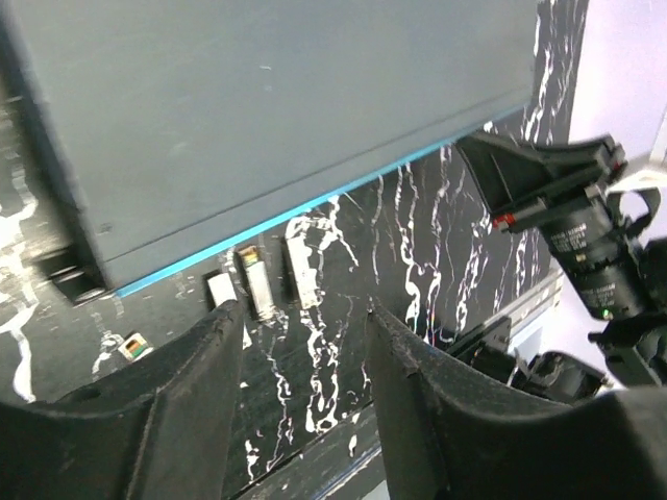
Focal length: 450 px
(1) The spot at (500, 98) is how far from the camera?
A. 16.8 inches
B. 24.6 inches
C. 11.5 inches
D. 7.9 inches
Solution: A
(2) Estimate the camera's range to the spot at (369, 417).
A. 10.3 inches
B. 18.9 inches
Solution: B
(3) i need the depth for the spot at (140, 380)
A. 3.1 inches
B. 1.5 inches
Solution: A
(4) The spot at (529, 241) is less than 20 inches from camera, true?
A. Yes
B. No
Solution: B
(5) Is the spot at (452, 273) nearer than 36 inches to the camera or not?
A. Yes
B. No
Solution: A
